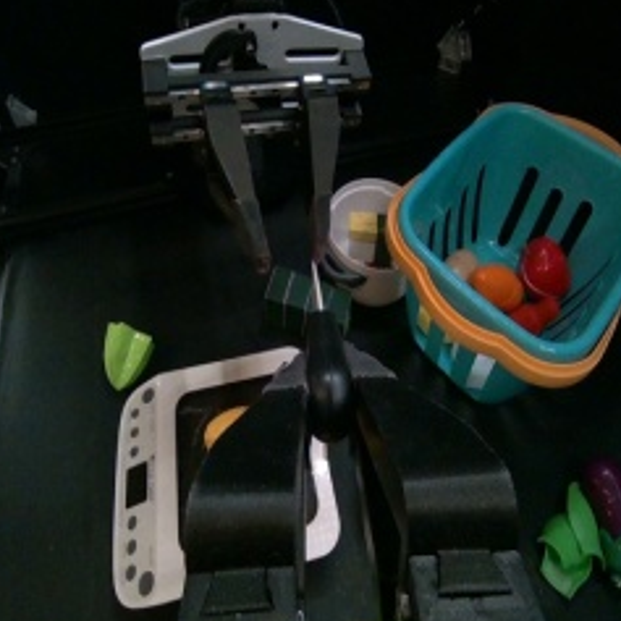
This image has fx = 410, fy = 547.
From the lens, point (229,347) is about 44.7 centimeters away.
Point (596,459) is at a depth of 37.6 centimeters.
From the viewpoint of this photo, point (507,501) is 7.2 centimeters away.
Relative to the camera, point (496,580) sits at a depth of 6.9 centimeters.
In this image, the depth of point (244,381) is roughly 39.6 centimeters.
